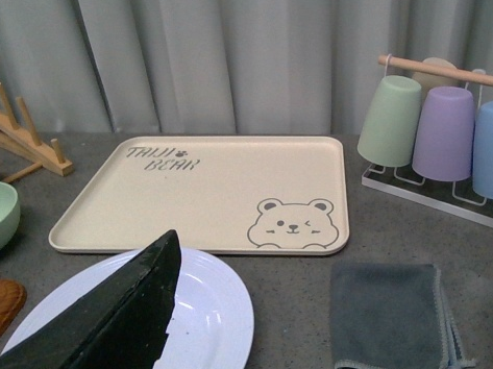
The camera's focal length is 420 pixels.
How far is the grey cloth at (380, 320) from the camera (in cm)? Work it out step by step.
Actual size: about 12.2 cm
Opposite edges: (330, 320), (453, 320)
Size in the image = 453 - 330 = 123 px
Distance = focal length * actual size / size in the image = 420 * 12.2 / 123 = 41.7 cm
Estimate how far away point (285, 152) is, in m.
0.713
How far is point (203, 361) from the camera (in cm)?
37.4
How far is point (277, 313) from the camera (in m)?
0.430
